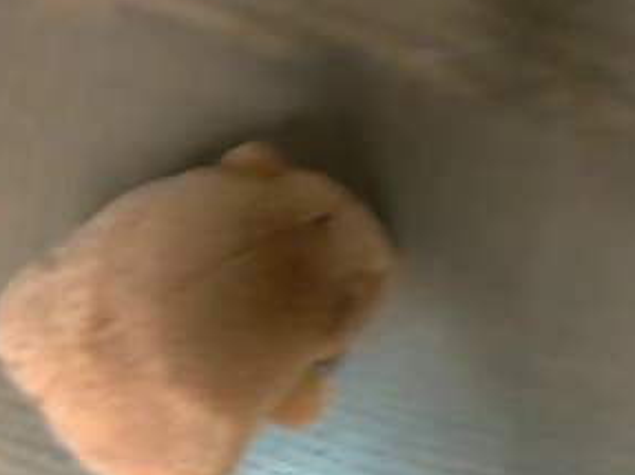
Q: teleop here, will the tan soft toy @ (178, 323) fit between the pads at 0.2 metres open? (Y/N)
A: Y
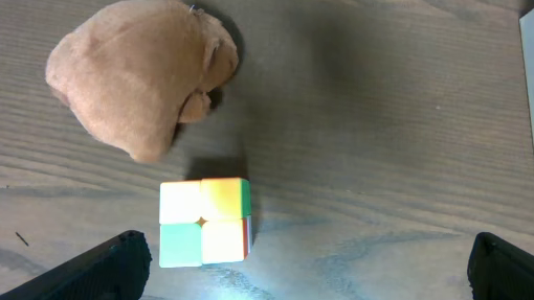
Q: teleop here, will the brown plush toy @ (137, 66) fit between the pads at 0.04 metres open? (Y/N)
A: N
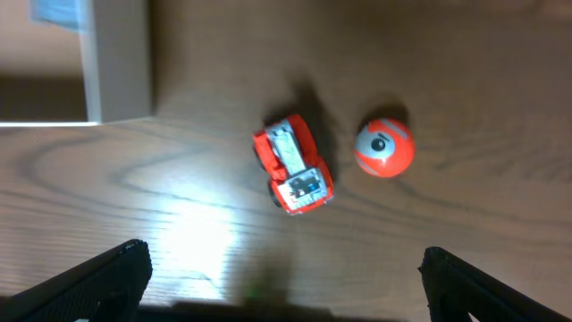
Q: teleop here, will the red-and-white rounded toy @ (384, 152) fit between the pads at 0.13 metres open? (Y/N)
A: Y
